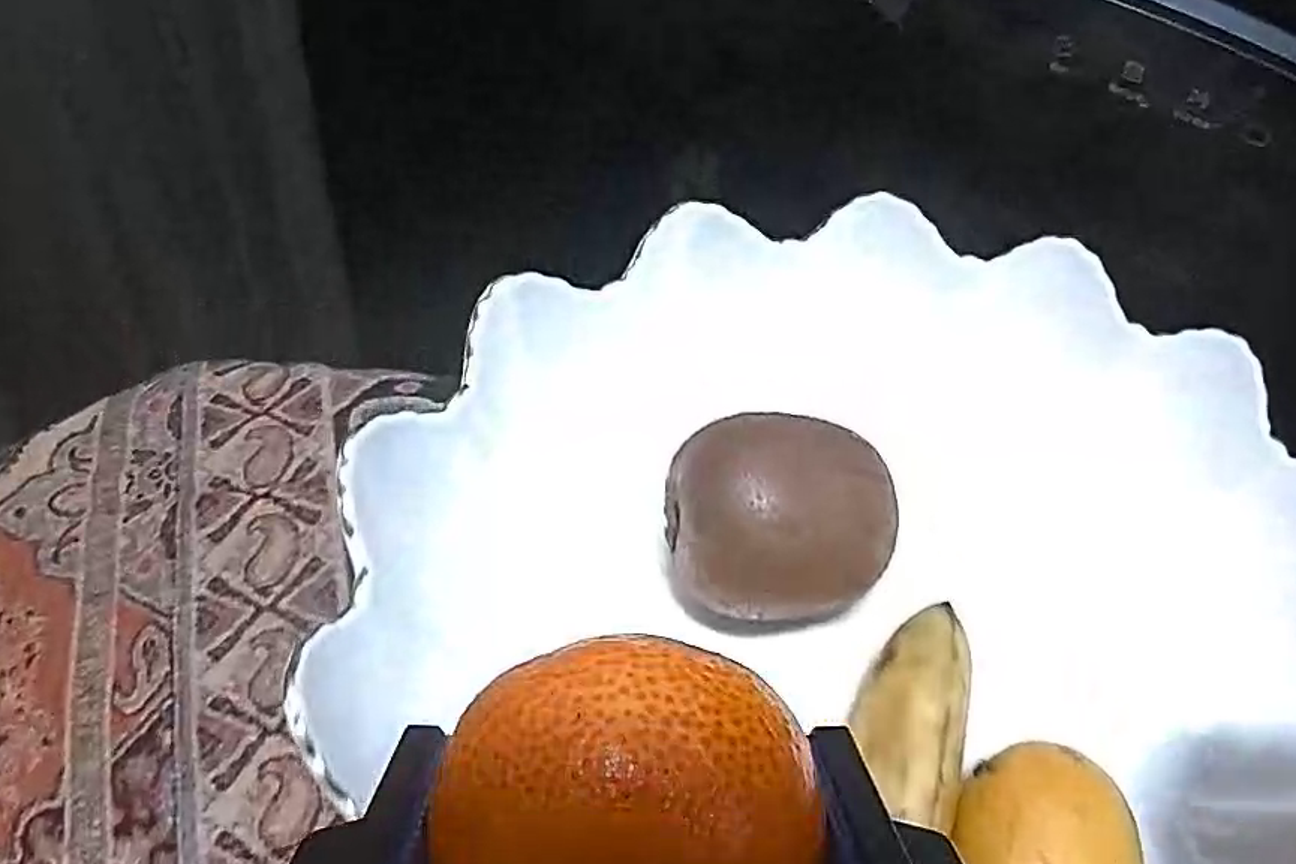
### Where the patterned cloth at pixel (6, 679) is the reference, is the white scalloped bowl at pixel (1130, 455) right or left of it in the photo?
Right.

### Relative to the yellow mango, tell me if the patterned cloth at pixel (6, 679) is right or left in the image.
Left.

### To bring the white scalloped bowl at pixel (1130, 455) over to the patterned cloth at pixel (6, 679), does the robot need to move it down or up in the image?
Down.

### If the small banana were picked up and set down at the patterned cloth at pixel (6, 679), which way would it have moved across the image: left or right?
Left.

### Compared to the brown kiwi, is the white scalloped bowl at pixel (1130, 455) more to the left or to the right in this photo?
Right.

